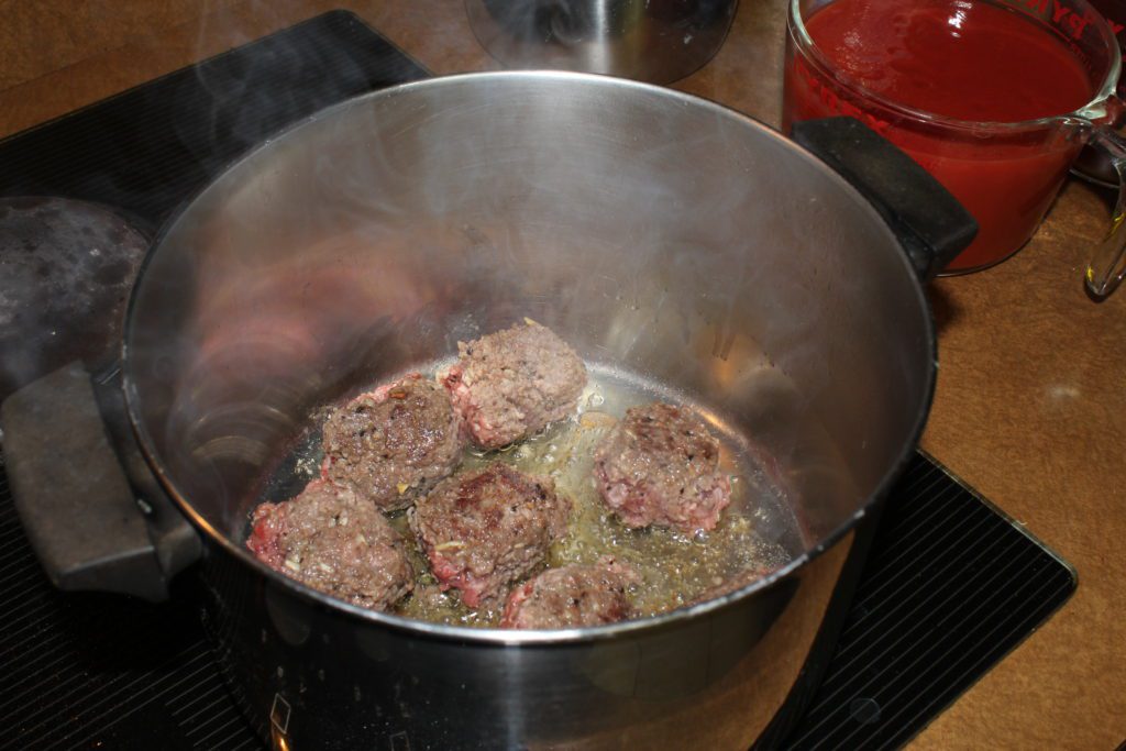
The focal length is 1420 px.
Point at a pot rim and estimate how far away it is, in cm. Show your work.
Location: (516, 634)
Edge pixels: (128, 391), (933, 375)
Apparent size = sqrt((933 - 128)**2 + (391 - 375)**2) = 805 px
Actual size ~ 21.1 cm
Distance = focal length * actual size / apparent size = 1420 * 21.1 / 805 = 37.2 cm
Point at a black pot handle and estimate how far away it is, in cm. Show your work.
Location: (894, 189)
Edge pixels: (815, 120), (959, 252)
Apparent size = sqrt((959 - 815)**2 + (252 - 120)**2) = 195 px
Actual size ~ 6.3 cm
Distance = focal length * actual size / apparent size = 1420 * 6.3 / 195 = 45.9 cm
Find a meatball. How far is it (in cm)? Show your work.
Location: (333, 545)
Edge pixels: (254, 510), (412, 580)
Apparent size = sqrt((412 - 254)**2 + (580 - 510)**2) = 173 px
Actual size ~ 6.0 cm
Distance = focal length * actual size / apparent size = 1420 * 6.0 / 173 = 49.2 cm
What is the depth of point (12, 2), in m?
0.677
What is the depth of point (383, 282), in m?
0.585
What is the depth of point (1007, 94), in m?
0.579
